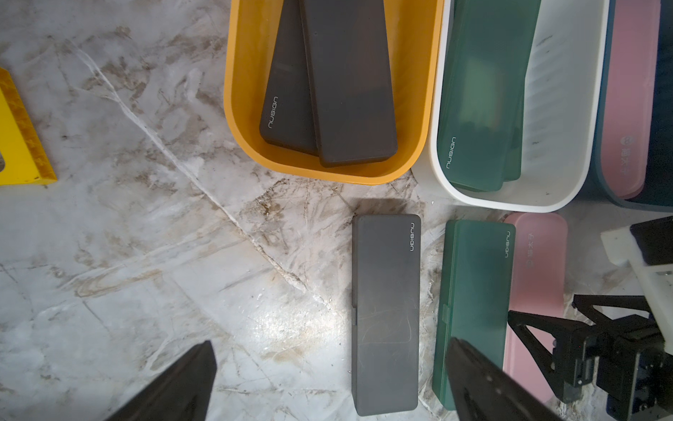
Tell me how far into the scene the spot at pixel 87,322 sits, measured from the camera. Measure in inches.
8.6 inches
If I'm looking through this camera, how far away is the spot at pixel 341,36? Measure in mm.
195 millimetres
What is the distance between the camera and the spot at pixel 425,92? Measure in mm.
204 millimetres
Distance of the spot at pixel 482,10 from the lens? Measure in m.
0.224 metres
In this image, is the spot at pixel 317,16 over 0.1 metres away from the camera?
Yep
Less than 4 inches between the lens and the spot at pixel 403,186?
Nope
